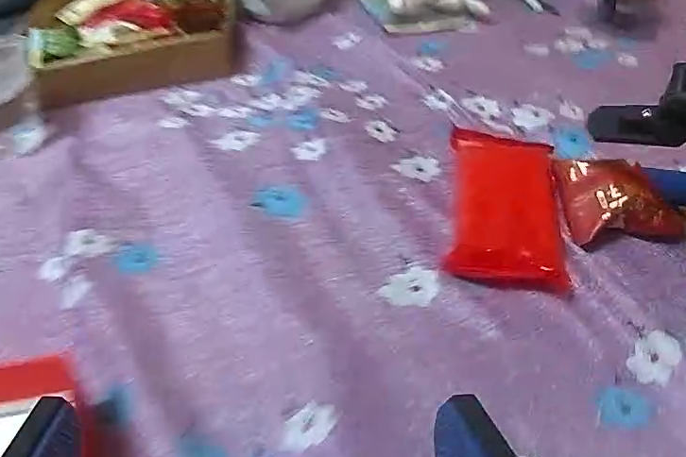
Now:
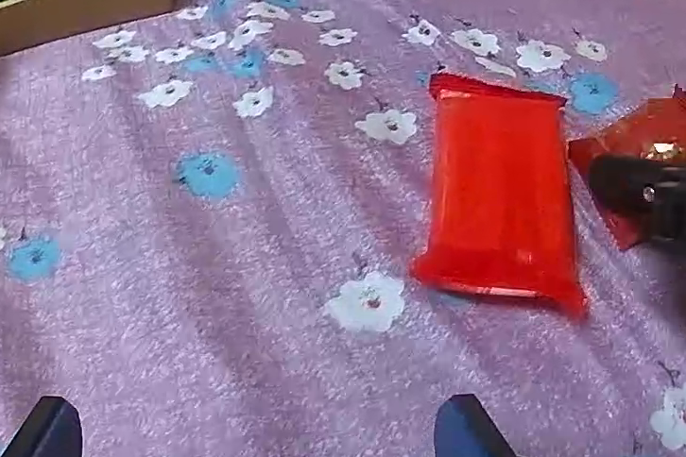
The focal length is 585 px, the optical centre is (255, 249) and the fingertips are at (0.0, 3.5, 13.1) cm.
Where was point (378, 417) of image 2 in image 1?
[425, 362]
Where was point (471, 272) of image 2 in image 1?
[487, 264]
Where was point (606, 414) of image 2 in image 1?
[592, 358]
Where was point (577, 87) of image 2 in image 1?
[560, 138]
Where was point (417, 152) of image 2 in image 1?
[439, 186]
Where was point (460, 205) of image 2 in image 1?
[476, 218]
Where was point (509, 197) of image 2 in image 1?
[512, 213]
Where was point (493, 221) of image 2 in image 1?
[501, 229]
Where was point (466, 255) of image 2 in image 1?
[483, 252]
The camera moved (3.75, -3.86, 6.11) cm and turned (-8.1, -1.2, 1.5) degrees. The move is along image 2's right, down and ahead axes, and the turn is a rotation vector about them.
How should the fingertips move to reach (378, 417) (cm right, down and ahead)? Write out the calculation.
Match in image 1: (425, 362)
Lens distortion: small
With the camera's turn undone = (425, 362) rotated by (8.1, 1.2, -1.5) degrees = (437, 274)
Disparity in y = 274 − 417 = -143 px
Pixels from centre = 274 − 249 = 25 px
Depth = (focal length × move down − pixels from centre × move ahead) ÷ disparity = (585 × (-3.86) − 25 × 6.11) ÷ (-143) = (-2258.1 − 152.75) ÷ (-143) = -2410.85 ÷ (-143) = 16.9 cm
Right of the camera ≈ 3.7 cm
Down from the camera ≈ 5.1 cm
From the fingertips = (right, down, depth) − fingertips = (3.7, 5.1, 16.9) − (0.0, 3.5, 13.1) = (3.7, 1.6, 3.8) cm
Between the fingers? no
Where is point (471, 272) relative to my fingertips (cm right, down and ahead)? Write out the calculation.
Match in image 1: (487, 264)
Lens distortion: small
With the camera's turn undone = (487, 264) rotated by (8.1, 1.2, -1.5) degrees = (502, 174)
Disparity in y = 174 − 272 = -98 px
Pixels from centre = 174 − 249 = -75 px
Depth = (focal length × move down − pixels from centre × move ahead) ÷ disparity = (585 × (-3.86) − (-75) × 6.11) ÷ (-98) = (-2258.1 − (-458.25)) ÷ (-98) = -1799.85 ÷ (-98) = 18.4 cm
Right of the camera ≈ 7.1 cm
Down from the camera ≈ 0.8 cm
From the fingertips = (right, down, depth) − fingertips = (7.1, 0.8, 18.4) − (0.0, 3.5, 13.1) = (7.1, -2.7, 5.3) cm
Between the fingers? no
